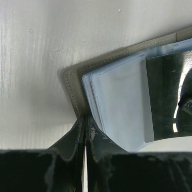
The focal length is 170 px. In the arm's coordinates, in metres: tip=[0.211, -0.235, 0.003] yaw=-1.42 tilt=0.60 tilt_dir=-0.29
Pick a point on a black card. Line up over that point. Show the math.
Black card: at (167, 88)
Spot straight below the gripper: (84, 116)
Offset right in the image: about 0.076 m
Offset up in the image: about 0.022 m
Image right, in the arm's axes = (cos(yaw), sin(yaw)) = (cos(-1.42), sin(-1.42)) = (0.150, -0.989)
Image up, in the arm's axes = (-sin(yaw), cos(yaw)) = (0.989, 0.150)
Move = offset right * image right + offset up * image up = 0.076 * (0.150, -0.989) + 0.022 * (0.989, 0.150) = (0.033, -0.072) m
Goal = tip + move = (0.211, -0.235) + (0.033, -0.072) = (0.244, -0.307) m
Length of the move = sqrt(0.033^2 + (-0.072)^2) = 0.079 m
Lined up already (within 0.02 m)? 0.079 >= 0.02, so no
